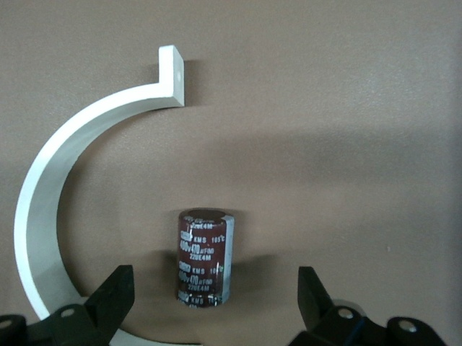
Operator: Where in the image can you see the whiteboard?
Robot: Not visible
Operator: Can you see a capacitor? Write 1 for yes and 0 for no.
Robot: 1
